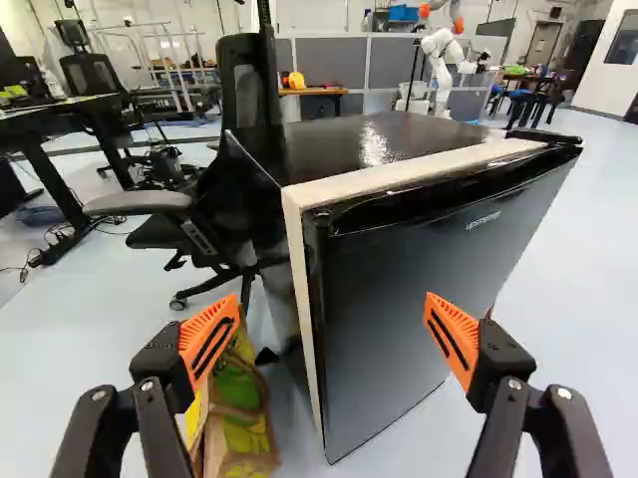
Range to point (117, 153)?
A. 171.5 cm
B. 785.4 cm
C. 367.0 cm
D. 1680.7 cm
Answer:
A
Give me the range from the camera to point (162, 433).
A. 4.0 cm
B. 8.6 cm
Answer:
B
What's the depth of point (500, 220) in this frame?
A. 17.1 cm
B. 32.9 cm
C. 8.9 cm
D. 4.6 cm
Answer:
B
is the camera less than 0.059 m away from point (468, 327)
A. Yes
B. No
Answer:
B
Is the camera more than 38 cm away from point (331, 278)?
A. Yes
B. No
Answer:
B
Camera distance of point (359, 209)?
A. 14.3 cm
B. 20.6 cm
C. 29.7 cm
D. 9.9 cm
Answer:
B
